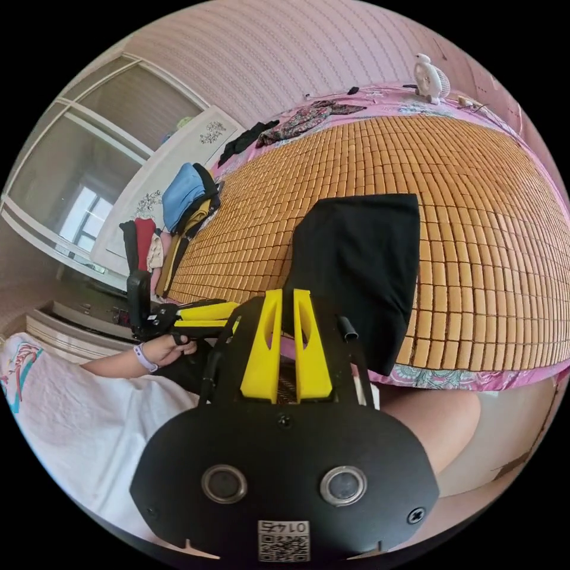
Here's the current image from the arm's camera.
Input: Is point <167, 253> more distant from the camera than 30 cm?
Output: yep
Input: Between point <412, 383> and point <157, 212>, which is at greater depth?
Output: point <157, 212>
Input: Let me check the distance from point <167, 253> to point <261, 359>.
Output: roughly 81.4 cm
Input: What depth does the camera see point <410, 325> at?
Output: roughly 18.0 cm
